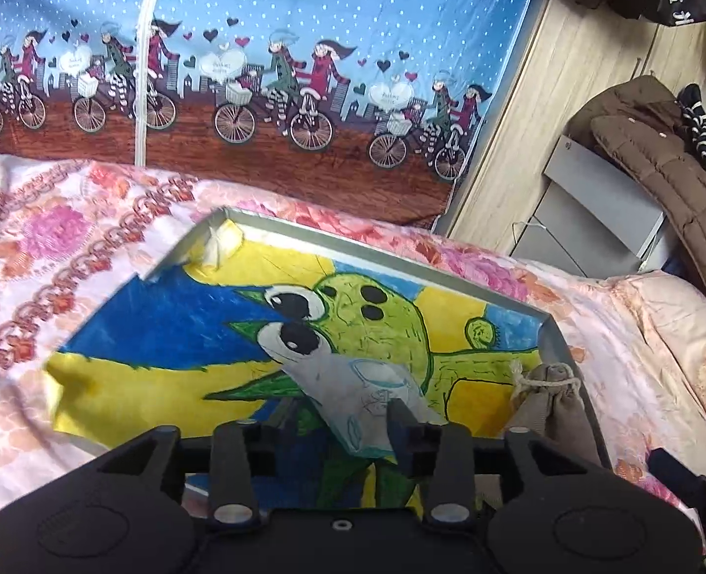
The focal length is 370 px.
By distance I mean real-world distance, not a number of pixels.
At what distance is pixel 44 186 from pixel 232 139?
20.22 inches

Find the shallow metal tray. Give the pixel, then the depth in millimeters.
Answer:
[392, 267], 367 millimeters

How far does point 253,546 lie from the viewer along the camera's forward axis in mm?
48

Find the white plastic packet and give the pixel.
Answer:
(368,403)

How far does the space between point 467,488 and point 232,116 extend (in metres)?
0.865

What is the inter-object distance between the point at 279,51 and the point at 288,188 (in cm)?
34.3

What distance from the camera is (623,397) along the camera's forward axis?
1.010 ft

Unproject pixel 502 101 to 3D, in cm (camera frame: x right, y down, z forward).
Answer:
(37.7, -47.5, 79.9)

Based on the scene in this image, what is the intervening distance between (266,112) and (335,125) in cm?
16.2

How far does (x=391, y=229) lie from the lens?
43.6 cm

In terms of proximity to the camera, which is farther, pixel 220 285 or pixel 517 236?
pixel 517 236

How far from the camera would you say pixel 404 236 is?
432 mm

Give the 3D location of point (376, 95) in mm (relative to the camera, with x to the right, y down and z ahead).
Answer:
(55, -438, 763)

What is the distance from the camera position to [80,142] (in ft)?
2.395

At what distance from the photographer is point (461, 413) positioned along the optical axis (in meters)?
0.268

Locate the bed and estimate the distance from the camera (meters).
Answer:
[42,255], 0.261 meters

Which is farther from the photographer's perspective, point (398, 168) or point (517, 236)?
point (517, 236)

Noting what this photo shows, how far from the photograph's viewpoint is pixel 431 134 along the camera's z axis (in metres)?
0.841

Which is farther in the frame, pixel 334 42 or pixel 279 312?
pixel 334 42

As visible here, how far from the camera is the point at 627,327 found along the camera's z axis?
0.452 meters
